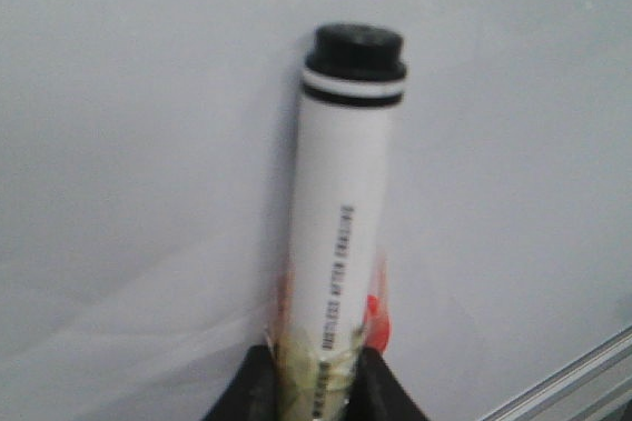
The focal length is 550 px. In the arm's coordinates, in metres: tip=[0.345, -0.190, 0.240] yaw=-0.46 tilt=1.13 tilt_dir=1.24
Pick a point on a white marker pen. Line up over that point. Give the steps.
White marker pen: pixel (354, 70)
Where the gripper would land: (312, 387)
Error right in the image: about 0.020 m
Error up in the image: about 0.013 m
Image right, in the arm's axes = (cos(yaw), sin(yaw)) = (cos(-0.46), sin(-0.46)) = (0.896, -0.444)
Image up, in the arm's axes = (-sin(yaw), cos(yaw)) = (0.444, 0.896)
Move = error right * image right + error up * image up = 0.020 * (0.896, -0.444) + 0.013 * (0.444, 0.896) = (0.024, 0.003) m
Target = tip + move = (0.345, -0.190) + (0.024, 0.003) = (0.369, -0.187) m
Distance to move = sqrt(0.024^2 + 0.003^2) = 0.024 m
Lined up before moving (within 0.02 m)? 0.024 >= 0.02, so no
